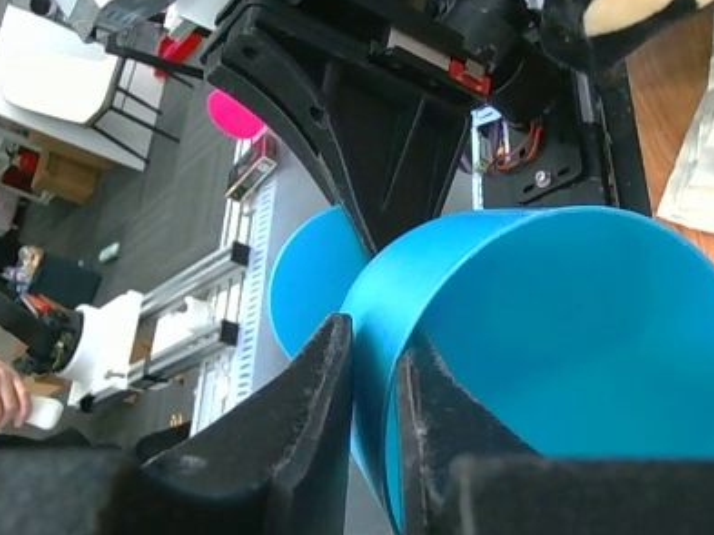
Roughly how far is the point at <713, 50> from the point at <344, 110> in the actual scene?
12.9 inches

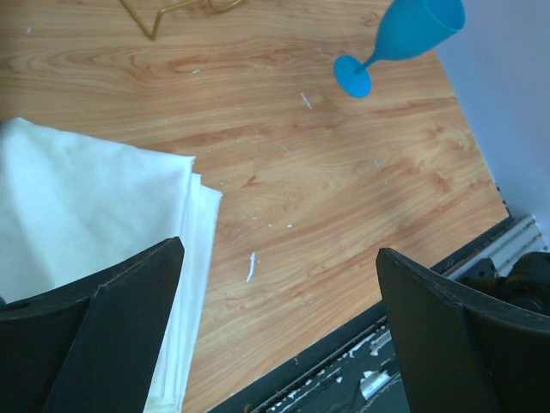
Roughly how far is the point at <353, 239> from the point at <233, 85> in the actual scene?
10.0 inches

